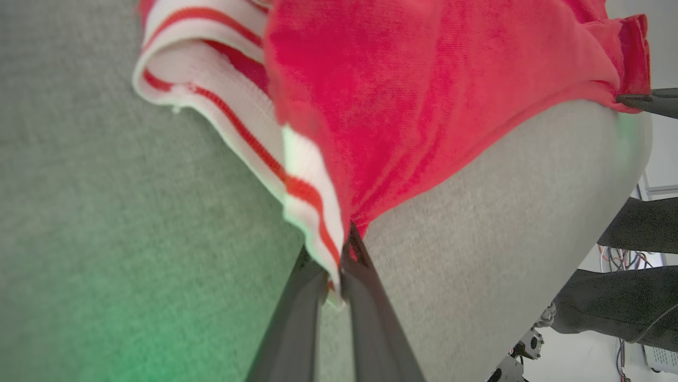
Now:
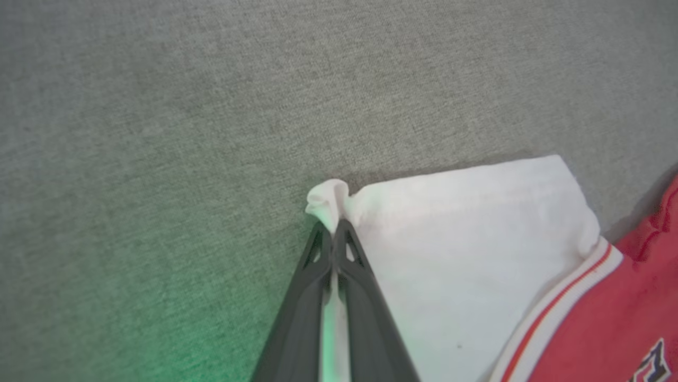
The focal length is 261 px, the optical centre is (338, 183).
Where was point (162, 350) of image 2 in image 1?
out of view
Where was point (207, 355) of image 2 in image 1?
out of view
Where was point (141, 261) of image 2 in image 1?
out of view
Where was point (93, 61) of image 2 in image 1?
out of view
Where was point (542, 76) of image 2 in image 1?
out of view
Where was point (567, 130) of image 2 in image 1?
out of view
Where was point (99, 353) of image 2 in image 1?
out of view
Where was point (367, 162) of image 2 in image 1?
out of view
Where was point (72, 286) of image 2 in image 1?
out of view
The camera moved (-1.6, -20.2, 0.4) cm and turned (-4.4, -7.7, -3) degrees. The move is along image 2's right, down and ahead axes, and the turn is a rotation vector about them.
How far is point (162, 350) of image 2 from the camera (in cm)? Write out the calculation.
In image 1: out of view, so can't triangulate
Depth by eye ≈ 10.1 cm
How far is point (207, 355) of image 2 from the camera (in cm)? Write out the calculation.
In image 1: out of view, so can't triangulate
Depth by eye ≈ 10.4 cm
